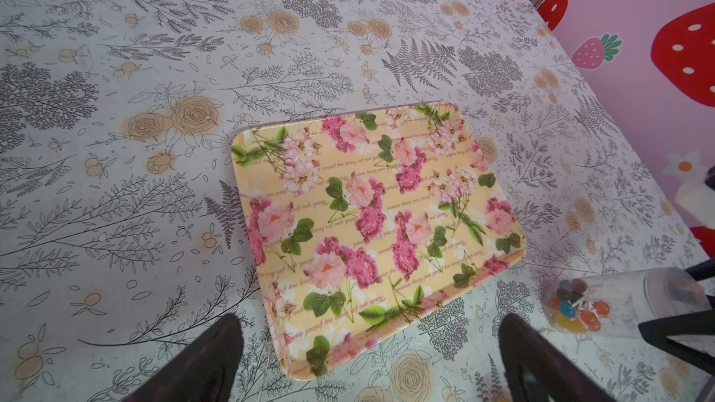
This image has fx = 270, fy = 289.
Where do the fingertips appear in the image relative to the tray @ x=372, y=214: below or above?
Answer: Below
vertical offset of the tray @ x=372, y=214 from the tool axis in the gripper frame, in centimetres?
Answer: Down by 7.7 cm
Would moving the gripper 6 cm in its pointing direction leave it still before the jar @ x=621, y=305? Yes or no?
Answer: Yes
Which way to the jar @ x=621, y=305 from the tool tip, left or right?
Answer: Right
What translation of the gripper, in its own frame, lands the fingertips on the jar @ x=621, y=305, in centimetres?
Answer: Right by 23.1 cm / down by 12.8 cm / forward by 10.7 cm
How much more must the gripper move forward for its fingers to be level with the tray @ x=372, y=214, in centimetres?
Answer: 17.0 cm
